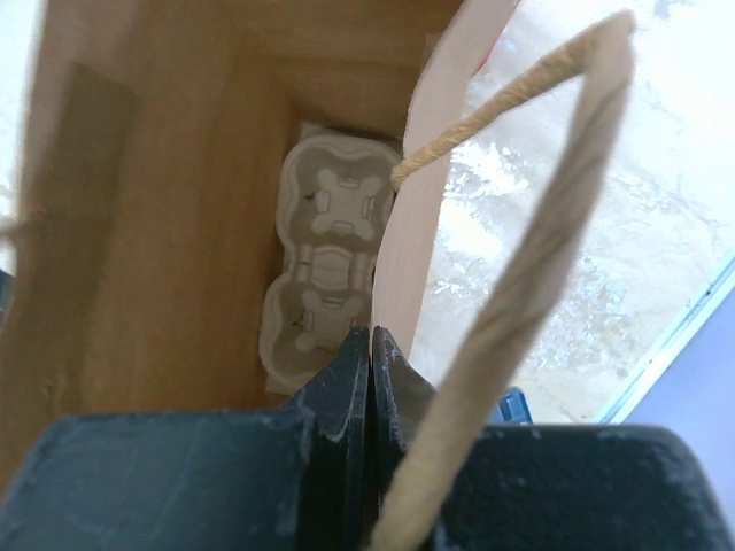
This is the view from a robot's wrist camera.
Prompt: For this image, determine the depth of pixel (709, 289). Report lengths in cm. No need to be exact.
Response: Relative to the camera, pixel (709, 289) sits at a depth of 42 centimeters.

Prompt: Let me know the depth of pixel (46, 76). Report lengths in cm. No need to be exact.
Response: The distance between the lens and pixel (46, 76) is 13 centimeters.

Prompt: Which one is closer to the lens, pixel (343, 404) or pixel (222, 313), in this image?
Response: Between pixel (343, 404) and pixel (222, 313), the one more in the foreground is pixel (343, 404).

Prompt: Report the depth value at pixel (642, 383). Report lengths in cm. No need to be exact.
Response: In camera coordinates, pixel (642, 383) has a depth of 43 centimeters.

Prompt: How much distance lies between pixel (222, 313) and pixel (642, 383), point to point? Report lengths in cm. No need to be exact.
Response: From pixel (222, 313) to pixel (642, 383) it is 39 centimeters.

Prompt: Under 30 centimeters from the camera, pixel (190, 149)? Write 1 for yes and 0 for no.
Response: 1

